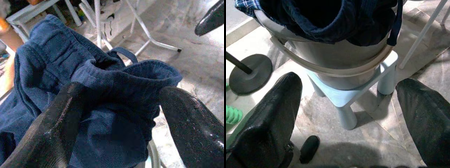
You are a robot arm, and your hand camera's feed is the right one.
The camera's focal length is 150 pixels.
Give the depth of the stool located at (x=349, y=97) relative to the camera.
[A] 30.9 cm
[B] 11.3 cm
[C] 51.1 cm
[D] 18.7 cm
C
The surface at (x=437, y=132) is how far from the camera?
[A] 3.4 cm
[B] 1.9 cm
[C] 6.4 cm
C
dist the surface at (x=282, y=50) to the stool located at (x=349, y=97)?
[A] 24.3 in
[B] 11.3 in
B
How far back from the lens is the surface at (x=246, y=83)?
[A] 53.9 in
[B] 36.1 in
B
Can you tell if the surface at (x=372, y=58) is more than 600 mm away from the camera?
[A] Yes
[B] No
B
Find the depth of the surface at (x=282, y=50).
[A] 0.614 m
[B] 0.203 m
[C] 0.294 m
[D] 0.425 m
C
